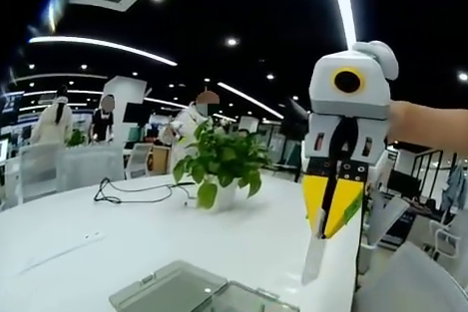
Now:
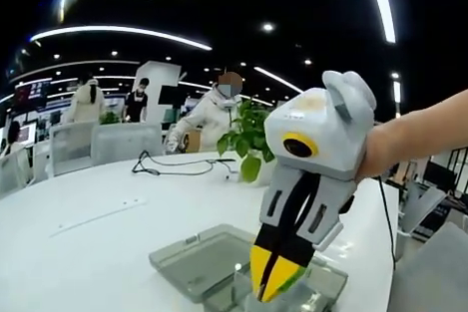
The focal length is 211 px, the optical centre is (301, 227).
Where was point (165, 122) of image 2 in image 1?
[129, 141]
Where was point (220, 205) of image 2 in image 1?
[177, 236]
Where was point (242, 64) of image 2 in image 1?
[206, 80]
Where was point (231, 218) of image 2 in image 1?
[186, 252]
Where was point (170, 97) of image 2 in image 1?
[134, 114]
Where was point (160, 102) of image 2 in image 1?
[125, 120]
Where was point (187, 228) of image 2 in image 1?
[144, 264]
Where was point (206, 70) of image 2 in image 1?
[170, 86]
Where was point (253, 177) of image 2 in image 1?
[211, 203]
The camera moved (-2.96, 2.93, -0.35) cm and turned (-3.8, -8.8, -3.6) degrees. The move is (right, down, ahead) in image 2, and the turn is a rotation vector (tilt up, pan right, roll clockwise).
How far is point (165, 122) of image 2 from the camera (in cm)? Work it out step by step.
Same point in image 1: (129, 141)
Lens distortion: too large to triangulate
Depth: about 264.1 cm
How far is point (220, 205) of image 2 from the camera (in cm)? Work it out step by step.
Same point in image 1: (177, 236)
Lens distortion: too large to triangulate
Depth: about 50.8 cm
